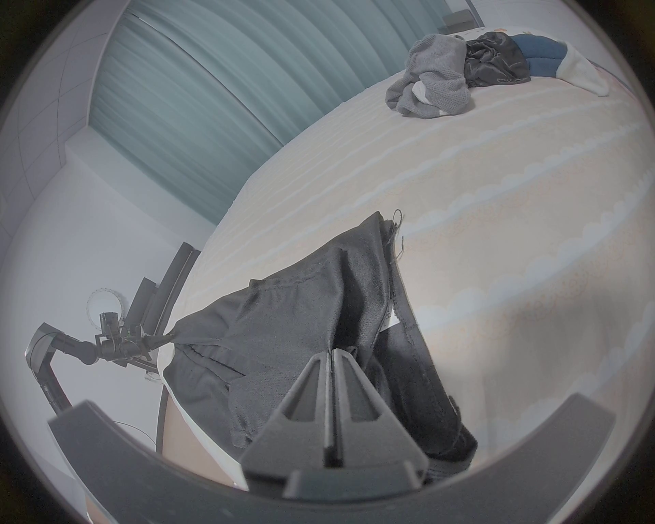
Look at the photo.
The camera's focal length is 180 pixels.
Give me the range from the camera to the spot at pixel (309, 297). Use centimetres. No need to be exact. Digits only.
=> 15
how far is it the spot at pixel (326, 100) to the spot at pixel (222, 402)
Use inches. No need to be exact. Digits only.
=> 64
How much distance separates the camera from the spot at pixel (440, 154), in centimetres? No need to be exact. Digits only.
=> 16
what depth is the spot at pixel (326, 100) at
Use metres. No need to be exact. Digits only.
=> 1.02
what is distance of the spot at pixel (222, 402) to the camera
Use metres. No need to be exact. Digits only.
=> 0.15
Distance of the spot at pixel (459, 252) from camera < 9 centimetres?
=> No
